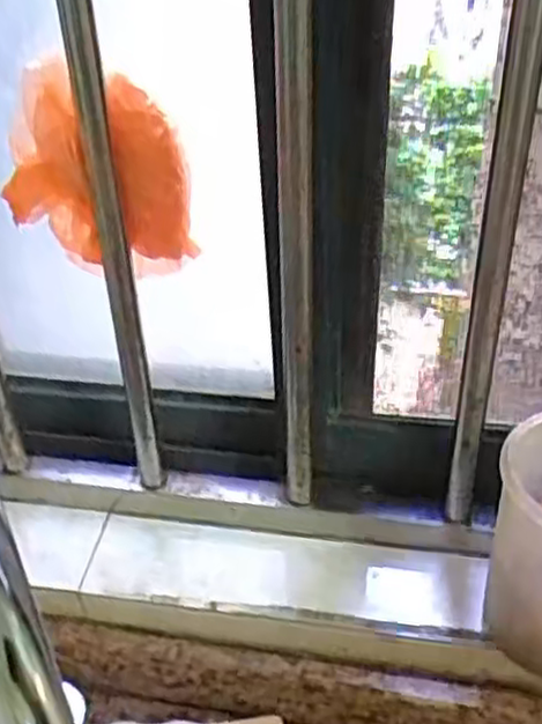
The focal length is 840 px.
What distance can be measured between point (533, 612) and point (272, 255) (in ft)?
0.770

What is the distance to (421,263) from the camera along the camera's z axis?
485mm

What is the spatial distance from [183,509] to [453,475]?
0.181 meters

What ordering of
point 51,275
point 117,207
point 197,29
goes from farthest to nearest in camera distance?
point 51,275
point 197,29
point 117,207

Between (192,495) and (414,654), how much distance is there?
17.6cm

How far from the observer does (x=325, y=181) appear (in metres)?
0.454

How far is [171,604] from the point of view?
51.8 centimetres

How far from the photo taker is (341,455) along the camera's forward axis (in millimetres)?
556

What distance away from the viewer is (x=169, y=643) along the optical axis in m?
0.519

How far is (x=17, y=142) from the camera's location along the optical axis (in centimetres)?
46.3

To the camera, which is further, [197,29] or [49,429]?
[49,429]

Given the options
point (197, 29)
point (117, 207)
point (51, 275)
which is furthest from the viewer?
point (51, 275)

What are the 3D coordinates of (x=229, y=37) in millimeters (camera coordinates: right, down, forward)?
(-22, -171, 465)

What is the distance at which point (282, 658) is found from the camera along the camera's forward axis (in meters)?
0.505

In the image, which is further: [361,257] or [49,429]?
[49,429]

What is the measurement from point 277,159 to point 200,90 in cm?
13.8

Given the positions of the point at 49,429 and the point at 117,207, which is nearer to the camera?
the point at 117,207

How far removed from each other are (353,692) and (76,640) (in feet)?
0.581

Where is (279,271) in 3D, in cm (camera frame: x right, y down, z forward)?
(0.4, -4.9, 46.9)

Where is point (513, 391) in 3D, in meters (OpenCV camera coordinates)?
(0.148, 0.018, 0.514)

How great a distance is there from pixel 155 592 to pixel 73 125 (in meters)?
0.278

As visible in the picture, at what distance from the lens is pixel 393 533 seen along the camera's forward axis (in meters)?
0.546

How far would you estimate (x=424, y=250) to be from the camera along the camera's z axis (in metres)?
0.481
